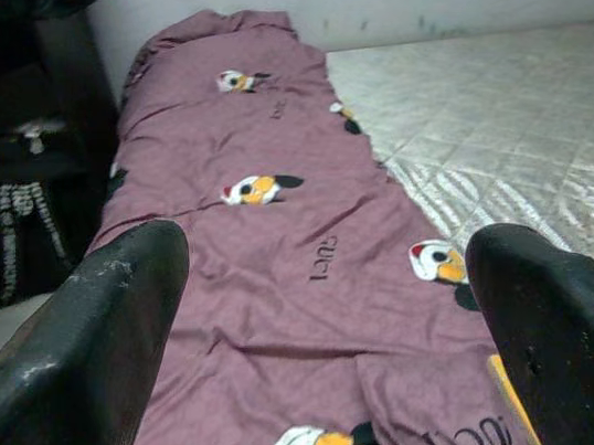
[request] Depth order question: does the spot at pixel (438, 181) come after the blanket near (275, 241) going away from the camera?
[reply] yes
